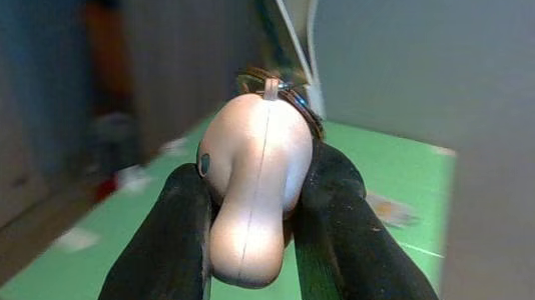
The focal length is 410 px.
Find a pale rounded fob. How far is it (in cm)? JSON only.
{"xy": [252, 182], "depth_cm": 7.6}
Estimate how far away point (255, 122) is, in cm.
8.1
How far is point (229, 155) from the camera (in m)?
0.080
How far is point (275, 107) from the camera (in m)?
0.083
